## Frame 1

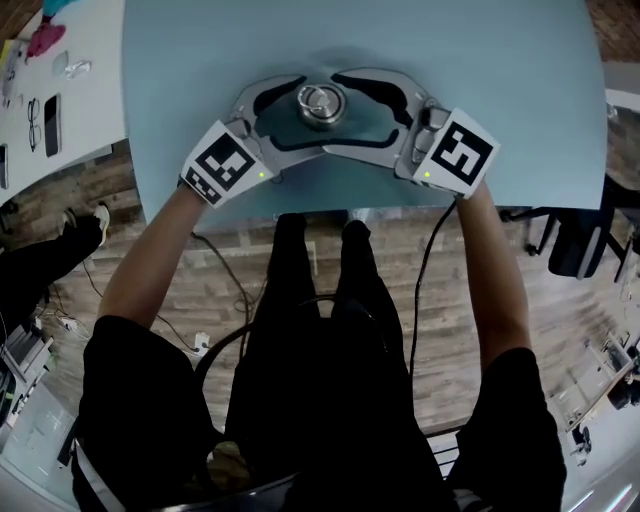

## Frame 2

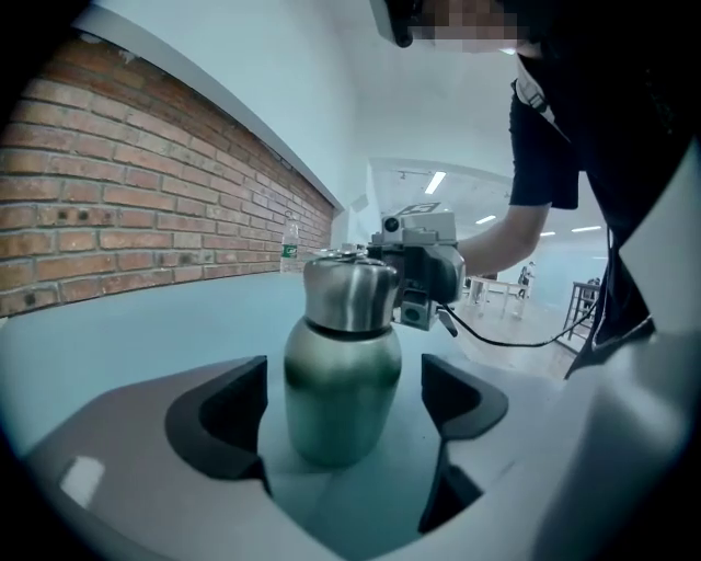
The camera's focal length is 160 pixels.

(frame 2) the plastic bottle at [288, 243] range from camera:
82 centimeters
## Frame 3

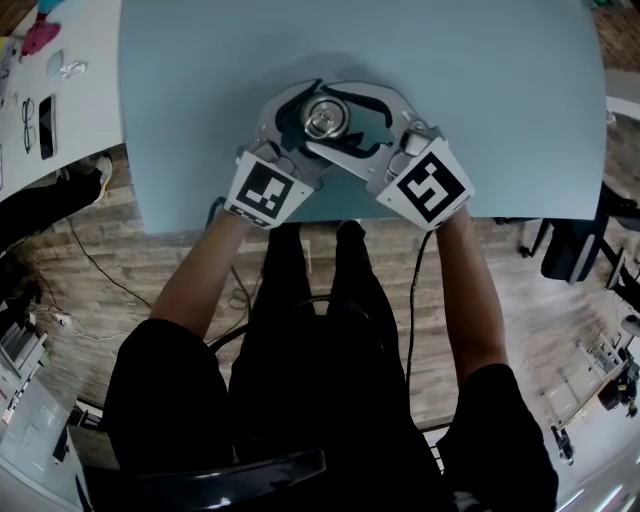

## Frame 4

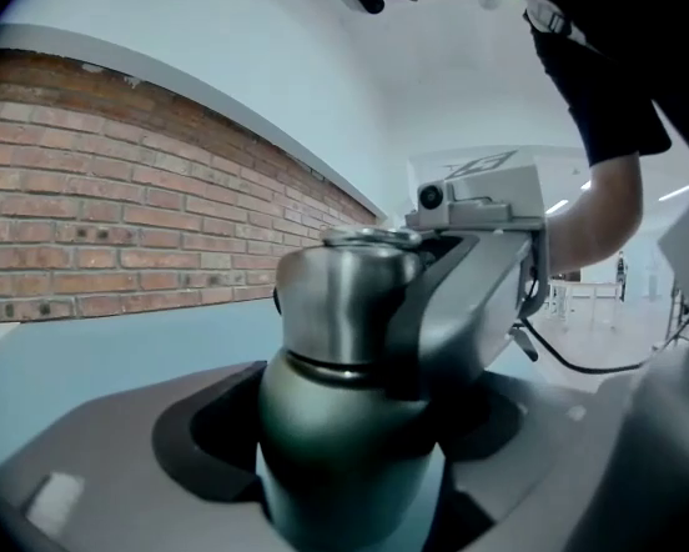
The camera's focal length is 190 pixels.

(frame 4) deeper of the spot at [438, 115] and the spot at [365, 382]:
the spot at [438, 115]
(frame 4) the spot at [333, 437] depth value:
6 centimeters
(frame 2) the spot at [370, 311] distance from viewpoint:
8 centimeters
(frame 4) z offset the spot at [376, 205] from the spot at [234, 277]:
82 centimeters
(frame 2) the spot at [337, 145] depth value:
120 centimeters
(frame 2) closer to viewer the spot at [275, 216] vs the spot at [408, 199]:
the spot at [275, 216]
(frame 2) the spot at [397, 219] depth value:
18 centimeters
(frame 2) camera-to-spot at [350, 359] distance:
7 centimeters
